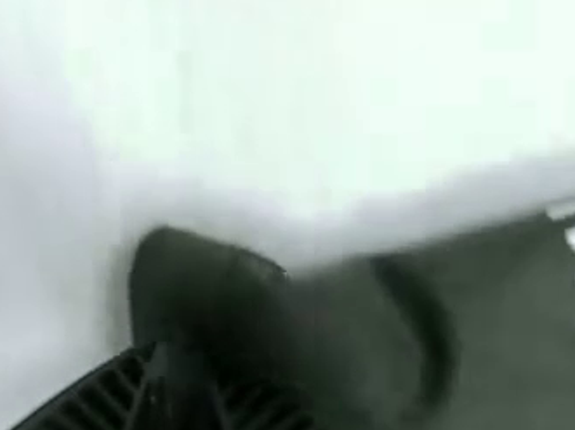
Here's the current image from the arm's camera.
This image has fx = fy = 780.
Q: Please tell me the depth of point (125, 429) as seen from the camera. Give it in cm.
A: 10.3
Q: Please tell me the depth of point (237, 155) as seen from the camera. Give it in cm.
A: 12.7
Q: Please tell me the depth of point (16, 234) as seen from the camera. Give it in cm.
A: 12.9
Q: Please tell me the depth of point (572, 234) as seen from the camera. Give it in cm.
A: 12.3
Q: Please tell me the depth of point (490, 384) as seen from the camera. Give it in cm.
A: 12.4
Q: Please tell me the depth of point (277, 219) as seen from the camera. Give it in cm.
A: 12.9
